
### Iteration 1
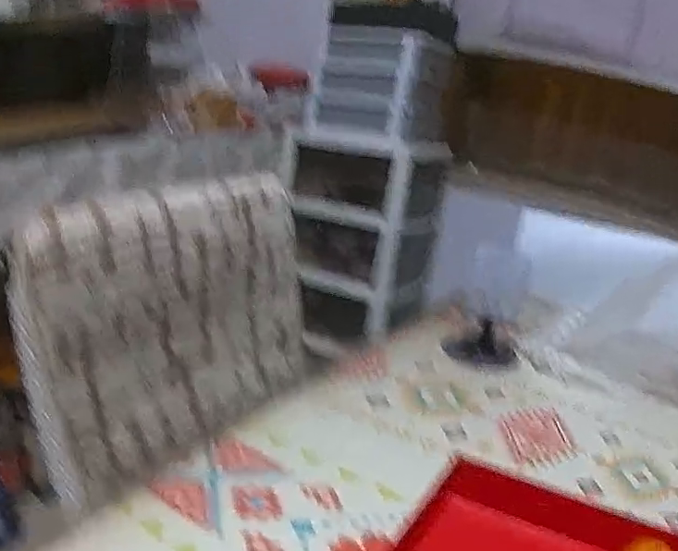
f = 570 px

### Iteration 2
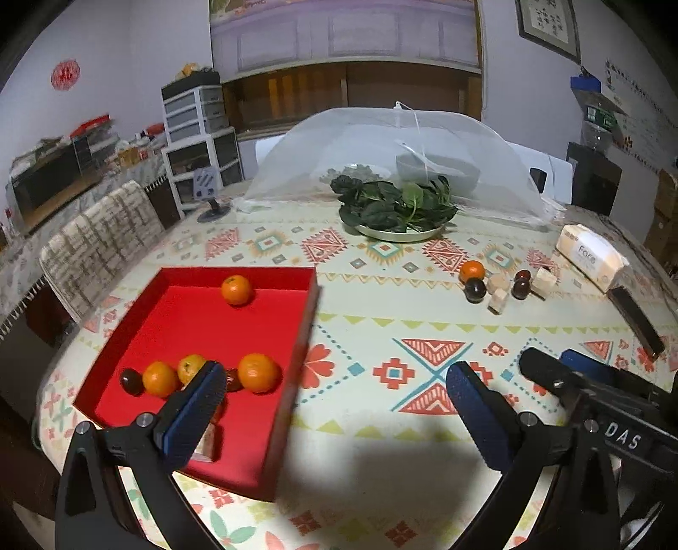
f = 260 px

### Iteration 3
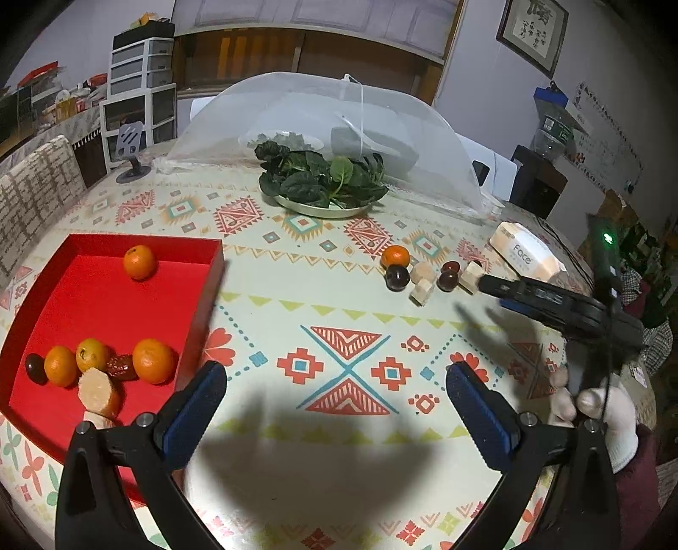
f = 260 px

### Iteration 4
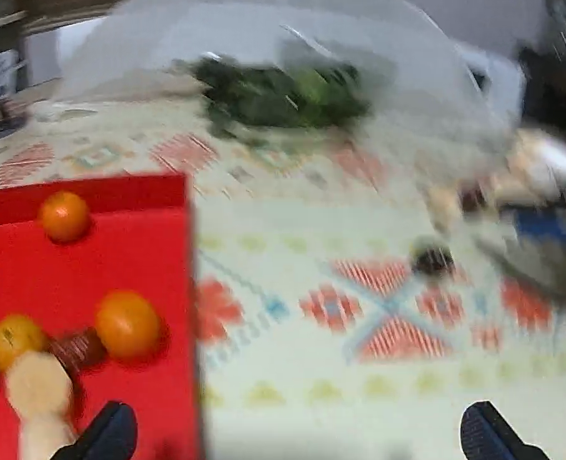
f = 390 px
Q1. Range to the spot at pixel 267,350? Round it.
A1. It's about 20 centimetres away.

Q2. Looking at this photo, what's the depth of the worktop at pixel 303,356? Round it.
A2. Its depth is about 20 centimetres.

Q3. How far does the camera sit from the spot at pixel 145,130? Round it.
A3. Close to 42 centimetres.

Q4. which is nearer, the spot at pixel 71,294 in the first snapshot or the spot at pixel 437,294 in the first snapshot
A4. Closer: the spot at pixel 71,294 in the first snapshot

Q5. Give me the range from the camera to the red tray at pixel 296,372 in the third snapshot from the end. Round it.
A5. Approximately 21 centimetres.

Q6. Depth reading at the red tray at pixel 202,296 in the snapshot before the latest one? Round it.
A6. Looks like 19 centimetres.

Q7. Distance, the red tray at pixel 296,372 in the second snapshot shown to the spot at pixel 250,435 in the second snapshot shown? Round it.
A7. Just about 7 centimetres.

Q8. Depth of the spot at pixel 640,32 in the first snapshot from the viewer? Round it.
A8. I'd estimate 128 centimetres.

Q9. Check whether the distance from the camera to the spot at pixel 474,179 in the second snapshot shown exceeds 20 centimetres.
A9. Yes

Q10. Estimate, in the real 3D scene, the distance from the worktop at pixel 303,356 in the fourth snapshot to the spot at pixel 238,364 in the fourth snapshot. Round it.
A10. About 4 centimetres.

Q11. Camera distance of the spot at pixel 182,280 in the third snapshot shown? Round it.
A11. Approximately 23 centimetres.

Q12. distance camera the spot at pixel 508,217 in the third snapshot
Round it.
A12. It's 59 centimetres away.

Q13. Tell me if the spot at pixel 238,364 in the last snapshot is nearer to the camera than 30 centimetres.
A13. Yes

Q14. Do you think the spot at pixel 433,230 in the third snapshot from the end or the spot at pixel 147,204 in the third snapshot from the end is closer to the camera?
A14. The spot at pixel 433,230 in the third snapshot from the end is closer.

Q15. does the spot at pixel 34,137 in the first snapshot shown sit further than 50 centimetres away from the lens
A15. Yes

